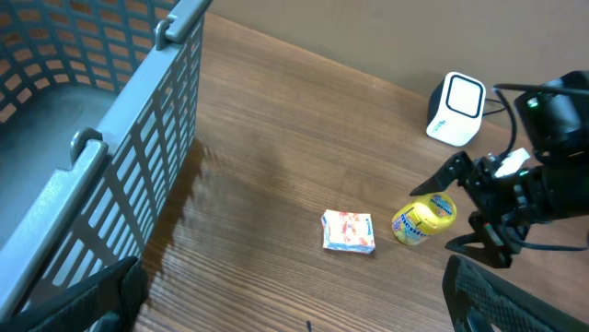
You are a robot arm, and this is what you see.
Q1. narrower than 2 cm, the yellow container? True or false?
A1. False

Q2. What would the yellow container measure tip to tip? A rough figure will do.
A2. 10 cm

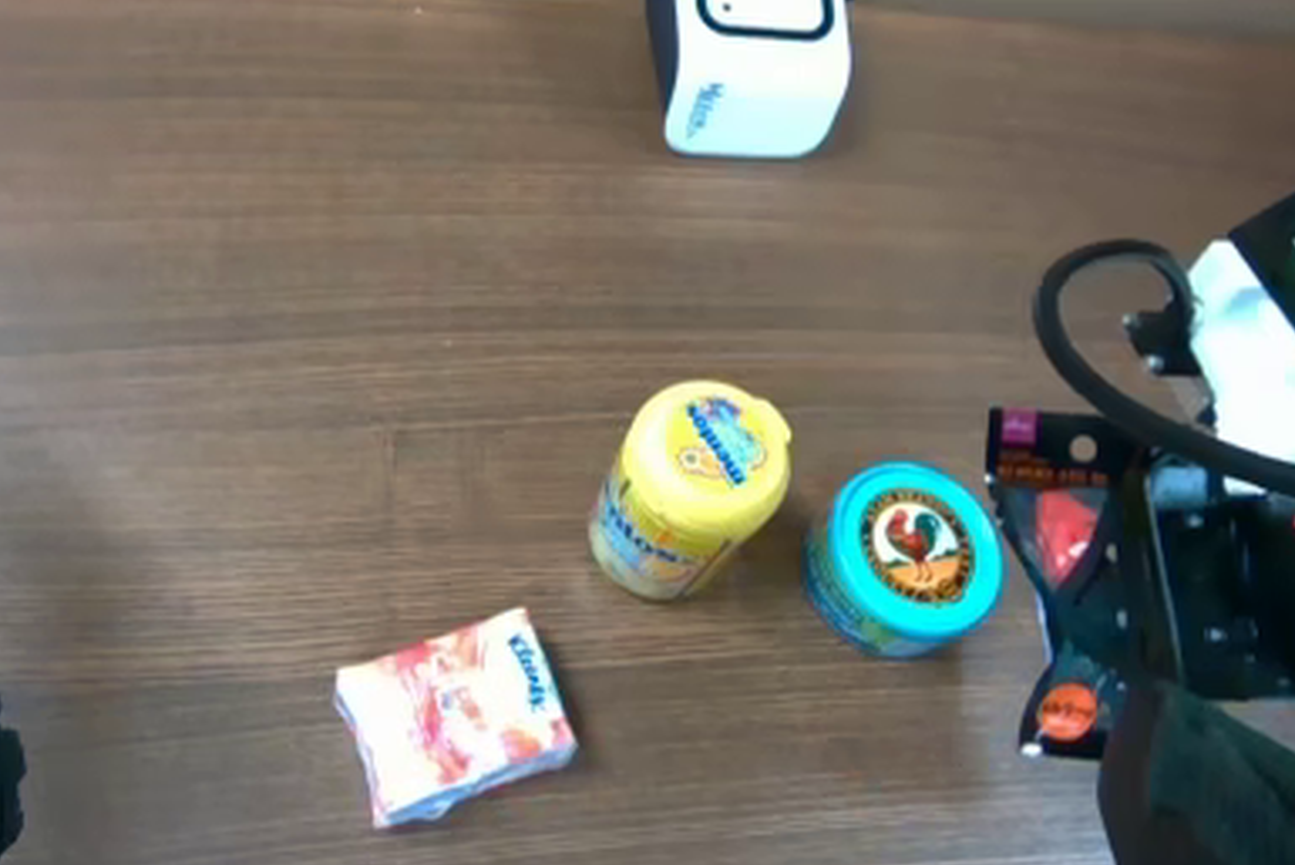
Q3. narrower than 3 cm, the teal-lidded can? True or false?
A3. False

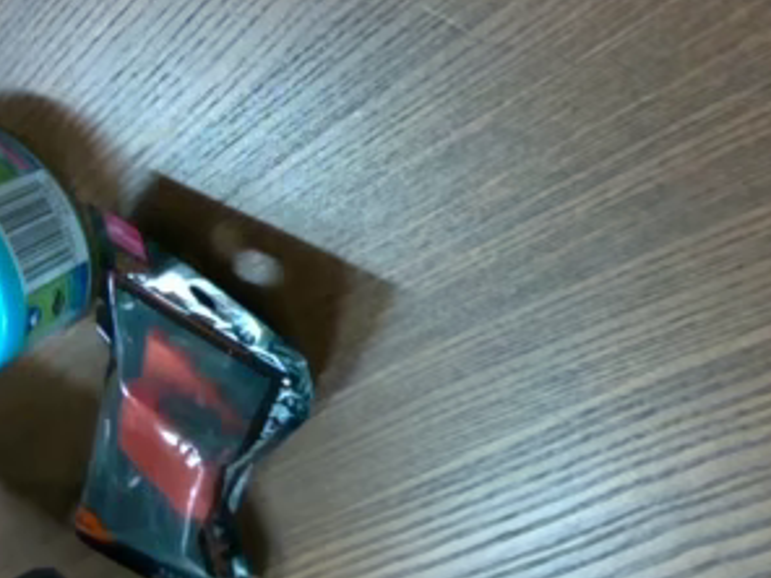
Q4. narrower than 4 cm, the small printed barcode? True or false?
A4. True

